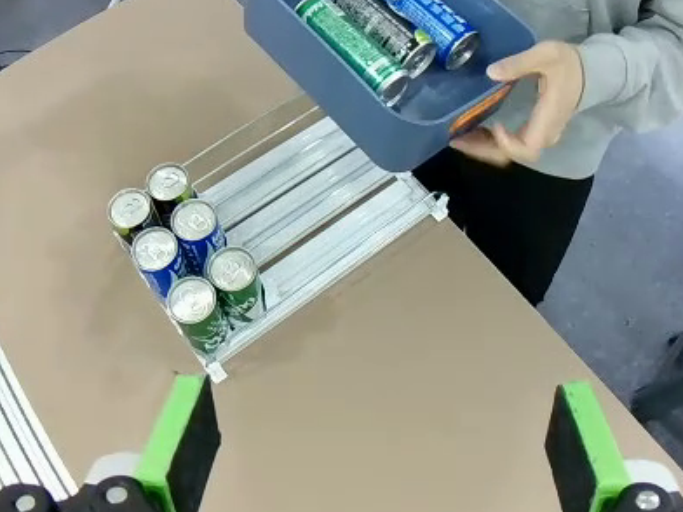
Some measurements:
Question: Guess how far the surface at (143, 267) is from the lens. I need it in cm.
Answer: 65.4

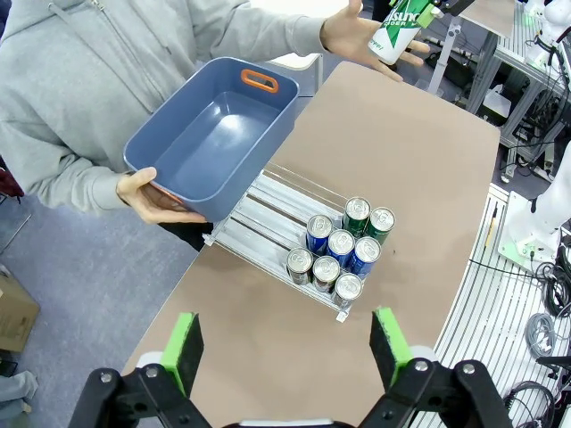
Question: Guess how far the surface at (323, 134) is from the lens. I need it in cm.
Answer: 88.5

